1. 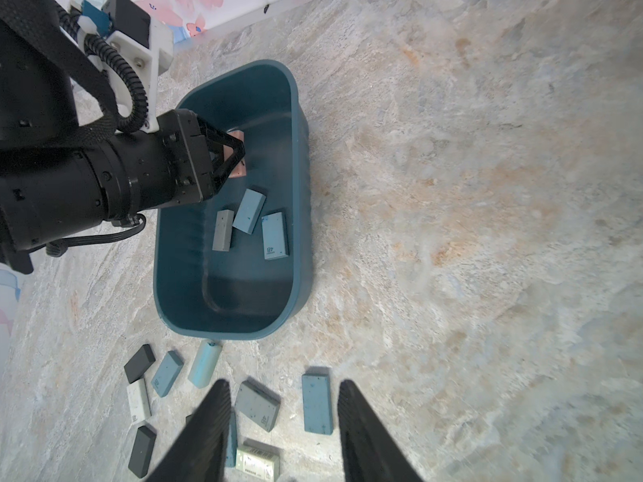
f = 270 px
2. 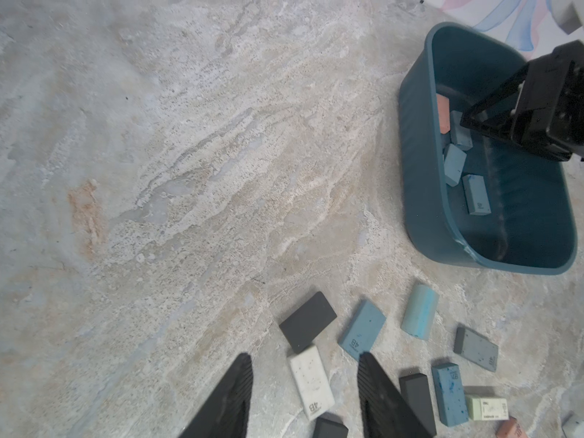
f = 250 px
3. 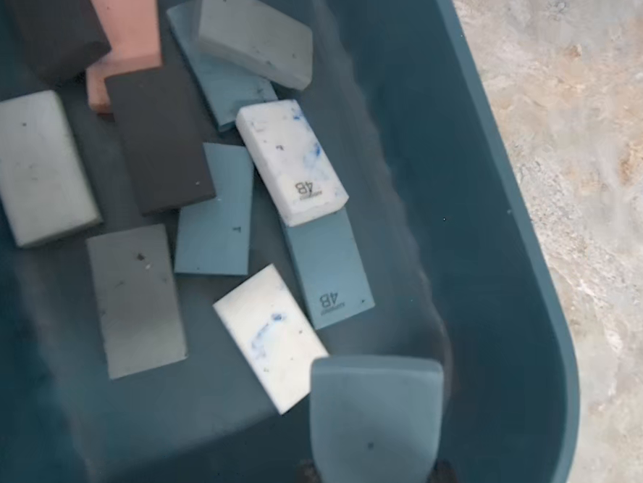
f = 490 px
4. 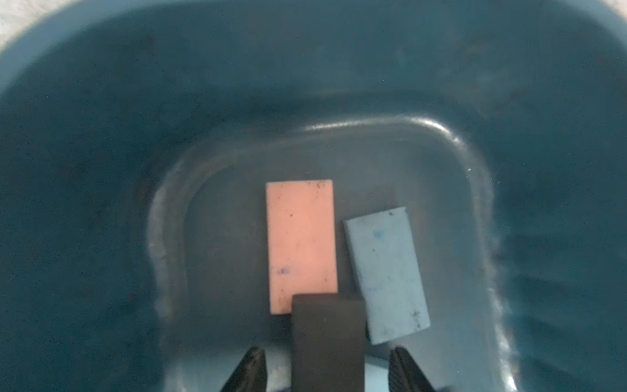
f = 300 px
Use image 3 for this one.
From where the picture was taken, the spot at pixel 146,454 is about 18 centimetres away.
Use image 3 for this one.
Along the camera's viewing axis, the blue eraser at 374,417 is 9 centimetres out.
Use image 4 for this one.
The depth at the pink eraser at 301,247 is 11 centimetres.
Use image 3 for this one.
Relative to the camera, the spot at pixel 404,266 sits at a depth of 20 centimetres.
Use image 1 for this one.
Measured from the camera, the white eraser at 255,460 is 25 centimetres away.
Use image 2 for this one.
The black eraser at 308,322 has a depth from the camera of 20 centimetres.
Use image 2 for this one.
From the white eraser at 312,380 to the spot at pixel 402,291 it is 12 centimetres.
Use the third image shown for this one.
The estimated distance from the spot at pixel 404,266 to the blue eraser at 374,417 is 11 centimetres.
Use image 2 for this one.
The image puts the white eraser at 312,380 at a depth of 19 centimetres.
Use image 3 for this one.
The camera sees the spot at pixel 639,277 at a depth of 23 centimetres.
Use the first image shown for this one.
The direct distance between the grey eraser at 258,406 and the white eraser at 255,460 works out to 4 centimetres.
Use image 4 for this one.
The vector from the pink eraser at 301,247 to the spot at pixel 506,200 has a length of 8 centimetres.
